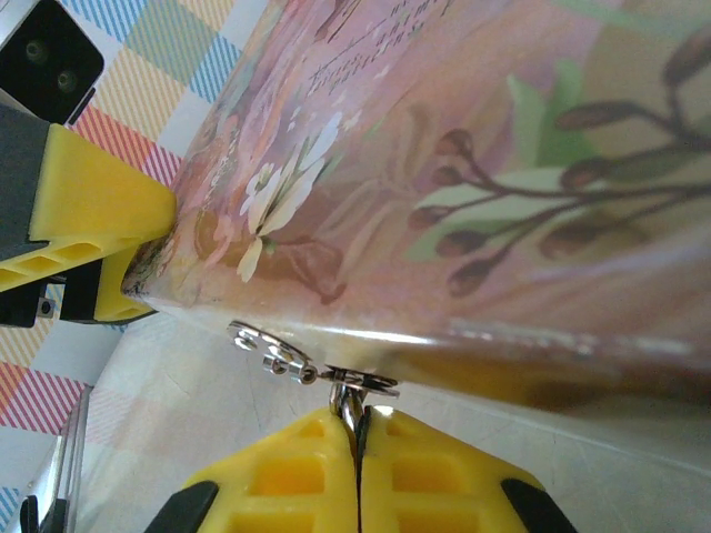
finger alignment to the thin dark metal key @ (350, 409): left 1 millimetre, up 11 millimetres
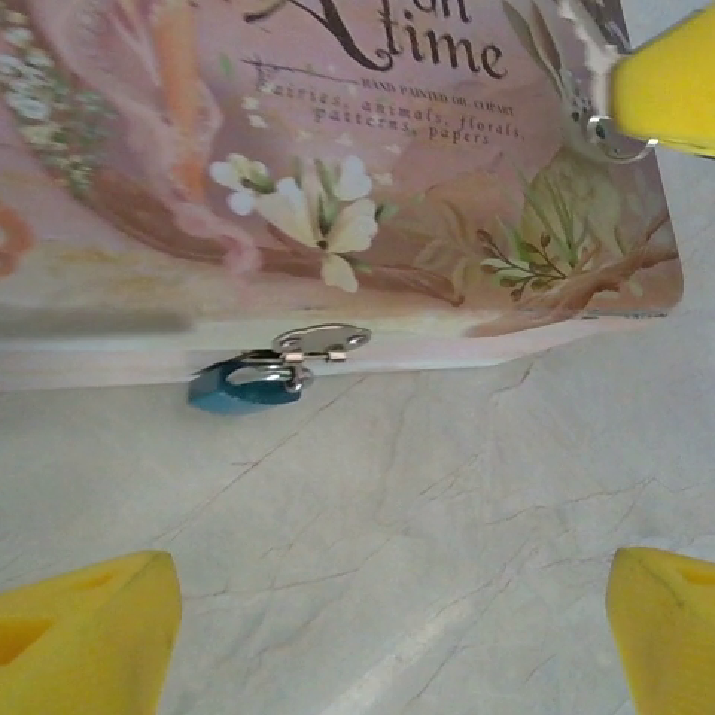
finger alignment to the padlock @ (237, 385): left 38 millimetres, up 4 millimetres
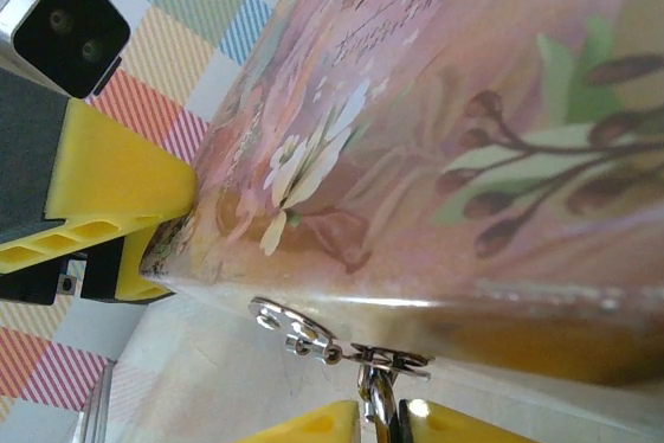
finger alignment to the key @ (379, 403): left 0 millimetres, up 12 millimetres
